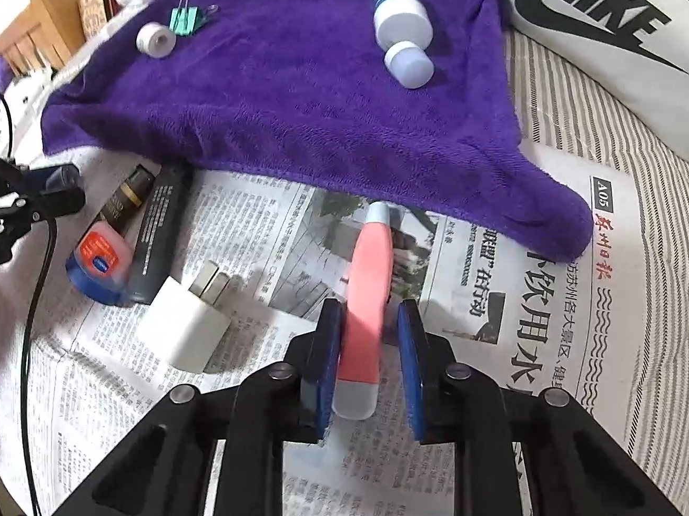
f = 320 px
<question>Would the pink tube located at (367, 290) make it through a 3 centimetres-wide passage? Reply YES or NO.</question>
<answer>YES.</answer>
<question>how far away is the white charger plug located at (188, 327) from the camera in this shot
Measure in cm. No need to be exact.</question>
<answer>10 centimetres.</answer>
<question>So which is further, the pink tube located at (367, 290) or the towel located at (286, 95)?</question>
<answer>The towel.</answer>
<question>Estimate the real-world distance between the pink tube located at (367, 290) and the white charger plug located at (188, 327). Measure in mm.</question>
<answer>69 millimetres.</answer>
